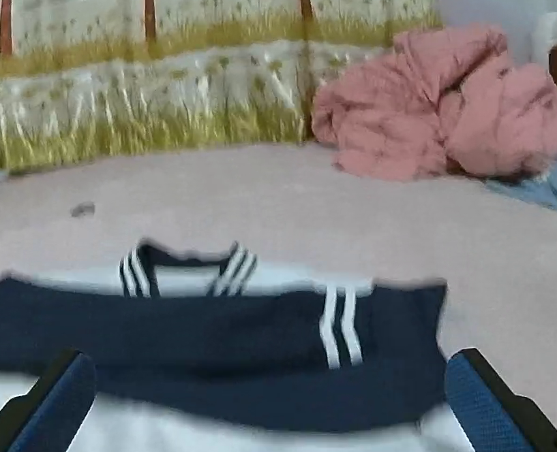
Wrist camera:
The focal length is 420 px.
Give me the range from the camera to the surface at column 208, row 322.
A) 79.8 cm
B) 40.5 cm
B
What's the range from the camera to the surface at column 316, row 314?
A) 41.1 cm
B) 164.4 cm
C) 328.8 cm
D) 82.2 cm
A
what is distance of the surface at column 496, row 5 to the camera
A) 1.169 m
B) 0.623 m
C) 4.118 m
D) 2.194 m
A
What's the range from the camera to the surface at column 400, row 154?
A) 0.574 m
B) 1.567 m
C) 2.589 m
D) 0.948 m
D
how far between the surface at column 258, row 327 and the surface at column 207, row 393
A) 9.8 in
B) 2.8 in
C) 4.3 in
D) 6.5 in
C
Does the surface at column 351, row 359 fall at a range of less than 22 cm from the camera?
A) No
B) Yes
A
